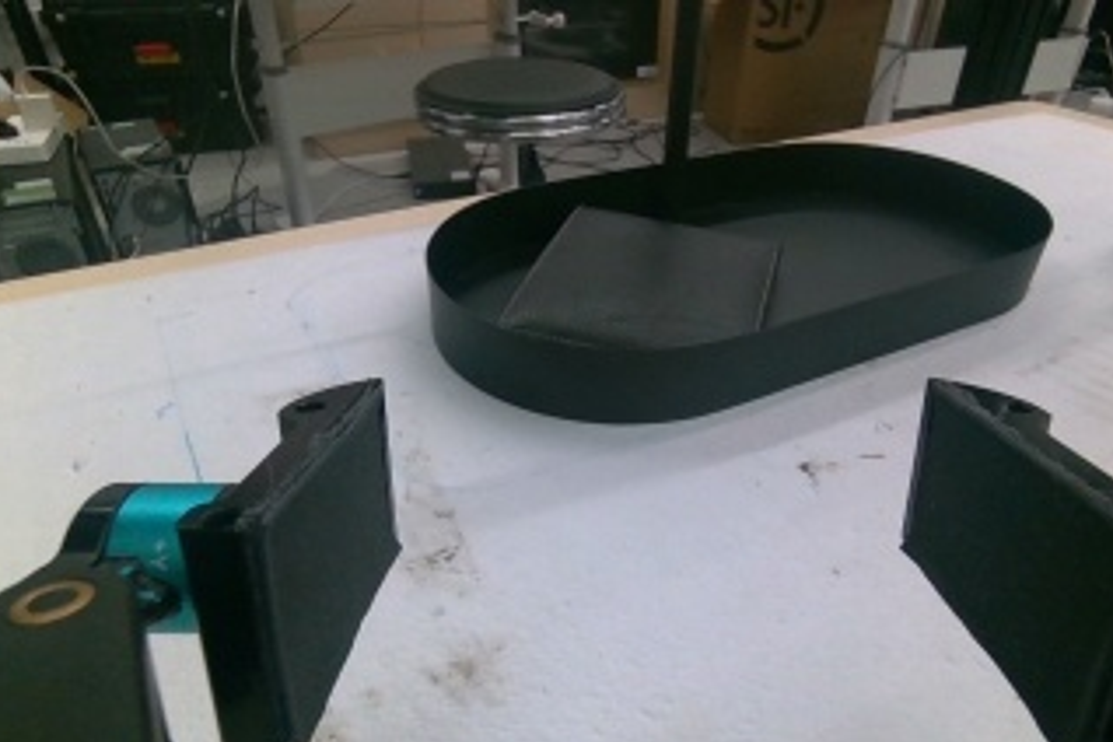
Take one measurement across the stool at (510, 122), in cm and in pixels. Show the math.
Real span ~ 28.6 cm
Edges: (421, 122), (614, 122)
Span in pixels = 614 - 421 = 193 px
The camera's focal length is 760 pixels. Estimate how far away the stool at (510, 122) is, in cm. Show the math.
Distance from the camera = focal length * real span / span in pixels = 760 * 28.6 / 193 = 112.6 cm
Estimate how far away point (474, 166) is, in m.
2.25
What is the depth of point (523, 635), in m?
0.19
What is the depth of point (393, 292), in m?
0.34
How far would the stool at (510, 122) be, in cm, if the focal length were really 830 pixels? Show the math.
Distance from the camera = focal length * real span / span in pixels = 830 * 28.6 / 193 = 123.0 cm
